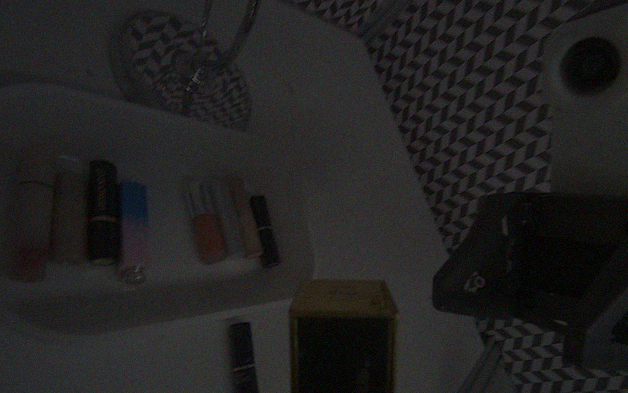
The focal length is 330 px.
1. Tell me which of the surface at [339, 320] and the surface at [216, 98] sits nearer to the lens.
the surface at [339, 320]
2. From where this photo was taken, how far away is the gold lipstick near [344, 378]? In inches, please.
roughly 2.8 inches
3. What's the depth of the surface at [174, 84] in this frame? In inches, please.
roughly 14.9 inches
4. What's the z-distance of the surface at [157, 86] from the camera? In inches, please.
roughly 14.3 inches
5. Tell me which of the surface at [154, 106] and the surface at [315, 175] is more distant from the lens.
the surface at [315, 175]
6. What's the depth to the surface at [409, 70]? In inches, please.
roughly 30.6 inches
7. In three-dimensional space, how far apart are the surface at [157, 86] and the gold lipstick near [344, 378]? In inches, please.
roughly 14.4 inches
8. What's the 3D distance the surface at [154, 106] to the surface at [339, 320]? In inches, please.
roughly 13.8 inches
